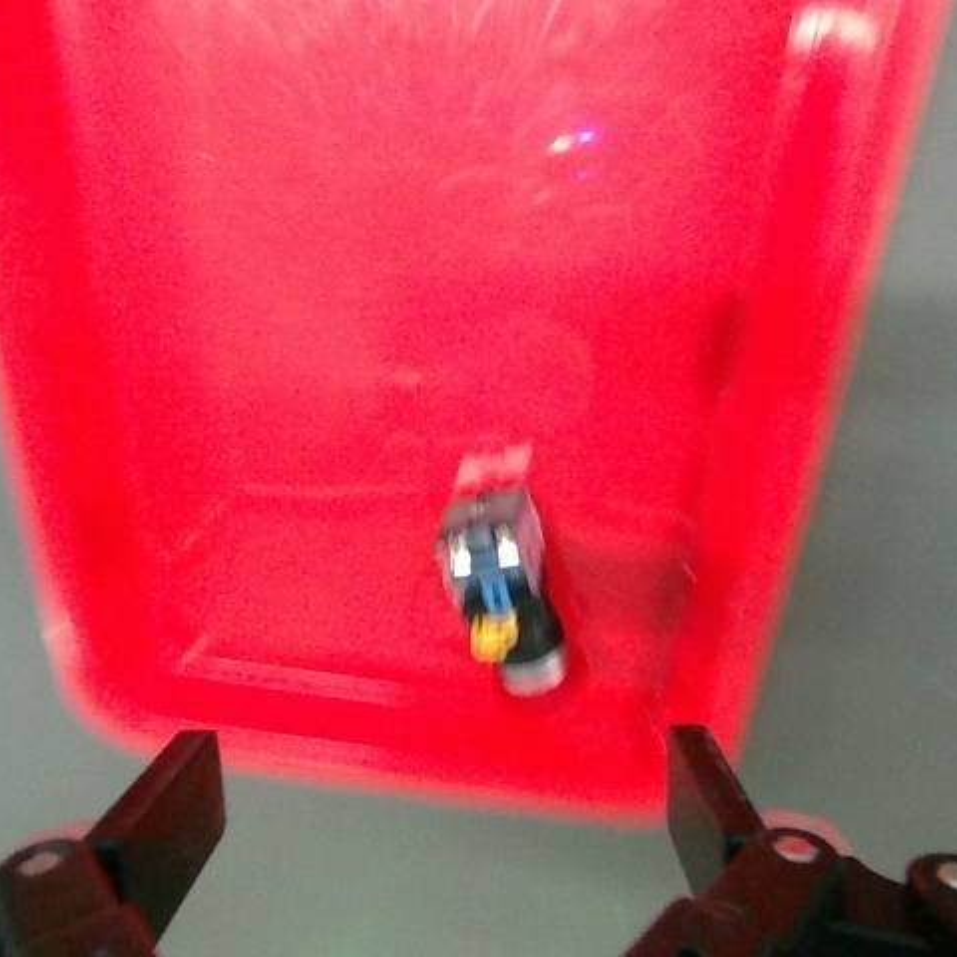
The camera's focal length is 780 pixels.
1. how far forward must the claw go to be level with the red tray at (351, 539)
(in inches) Digits only.
5.1
2. How big is the sideways gap from the hand to the red tray at (351, 539), and which way in inches?
left by 1.7
